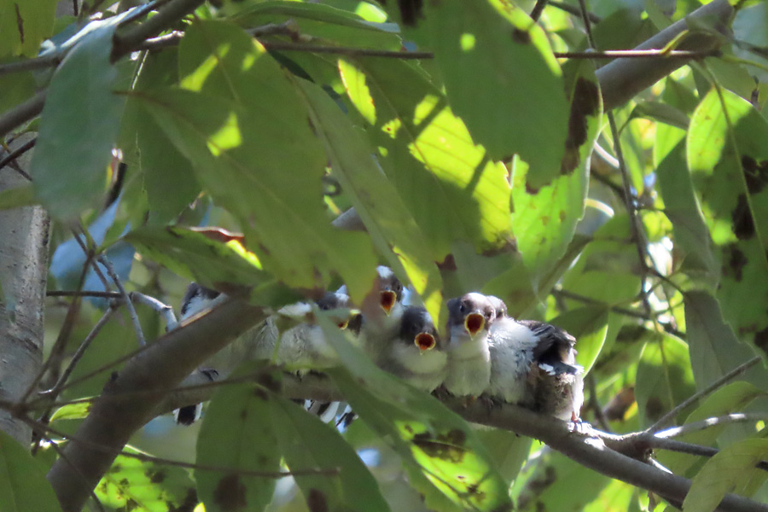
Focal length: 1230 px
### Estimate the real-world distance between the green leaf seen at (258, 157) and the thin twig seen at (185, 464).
~21.8 centimetres

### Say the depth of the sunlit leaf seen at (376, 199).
~72.7 centimetres

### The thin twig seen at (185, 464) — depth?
~77.5 centimetres

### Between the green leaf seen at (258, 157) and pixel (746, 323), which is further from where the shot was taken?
pixel (746, 323)

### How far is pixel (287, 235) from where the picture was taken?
~66.9 centimetres

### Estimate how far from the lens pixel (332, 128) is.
~74.7 centimetres

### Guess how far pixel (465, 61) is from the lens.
~72.9 centimetres

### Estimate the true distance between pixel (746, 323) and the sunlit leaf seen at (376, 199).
~32.5 centimetres

